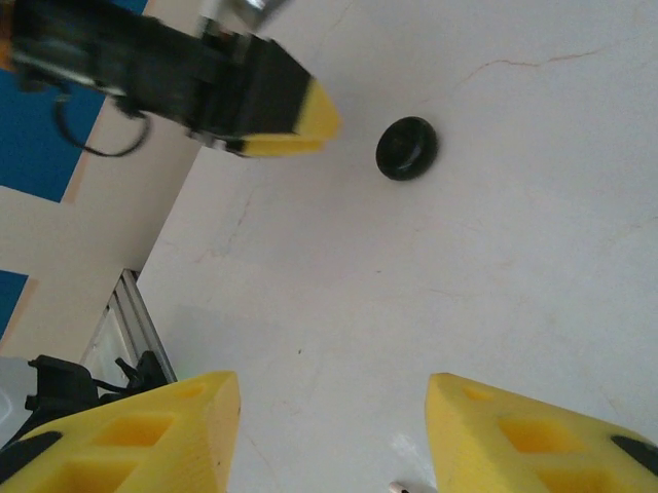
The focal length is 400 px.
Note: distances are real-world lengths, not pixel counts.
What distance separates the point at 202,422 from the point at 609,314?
0.20 m

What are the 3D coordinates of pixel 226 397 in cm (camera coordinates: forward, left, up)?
(8.4, 2.1, -3.2)

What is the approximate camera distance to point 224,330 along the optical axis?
1.392 ft

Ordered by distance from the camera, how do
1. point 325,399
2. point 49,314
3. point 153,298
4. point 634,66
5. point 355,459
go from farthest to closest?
point 49,314 → point 153,298 → point 325,399 → point 355,459 → point 634,66

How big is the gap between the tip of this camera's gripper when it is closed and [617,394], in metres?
0.17

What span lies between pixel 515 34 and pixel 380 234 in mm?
168

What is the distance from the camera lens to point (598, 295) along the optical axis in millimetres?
200

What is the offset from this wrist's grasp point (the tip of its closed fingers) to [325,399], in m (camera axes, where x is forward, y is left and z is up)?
(0.210, 0.002, -0.083)

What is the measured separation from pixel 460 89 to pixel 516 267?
0.471 ft

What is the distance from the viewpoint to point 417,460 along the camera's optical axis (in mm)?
241

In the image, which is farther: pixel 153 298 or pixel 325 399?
pixel 153 298

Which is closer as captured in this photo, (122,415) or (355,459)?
(122,415)

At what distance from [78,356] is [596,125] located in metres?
0.80

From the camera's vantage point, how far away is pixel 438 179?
28.7 centimetres

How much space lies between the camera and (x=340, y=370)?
301 mm

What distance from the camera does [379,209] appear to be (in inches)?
12.53

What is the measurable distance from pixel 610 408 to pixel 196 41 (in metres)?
0.29

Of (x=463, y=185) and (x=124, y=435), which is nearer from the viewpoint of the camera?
(x=124, y=435)

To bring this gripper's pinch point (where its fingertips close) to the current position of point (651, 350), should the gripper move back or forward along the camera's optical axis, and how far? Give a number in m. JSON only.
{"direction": "forward", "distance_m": 0.087}

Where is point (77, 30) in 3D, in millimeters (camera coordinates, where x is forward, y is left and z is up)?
(229, 143, 123)

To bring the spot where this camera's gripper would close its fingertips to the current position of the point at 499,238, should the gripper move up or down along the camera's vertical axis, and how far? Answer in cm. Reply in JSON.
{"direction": "up", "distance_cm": 3.8}

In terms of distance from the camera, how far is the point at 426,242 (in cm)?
28.0

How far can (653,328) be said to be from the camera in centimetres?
18.2

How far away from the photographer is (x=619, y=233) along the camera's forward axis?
0.20 metres

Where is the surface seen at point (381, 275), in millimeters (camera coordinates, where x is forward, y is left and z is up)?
(299, -42, -23)

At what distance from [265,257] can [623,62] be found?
1.030 feet

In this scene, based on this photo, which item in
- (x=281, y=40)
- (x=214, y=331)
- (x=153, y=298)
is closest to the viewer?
(x=214, y=331)
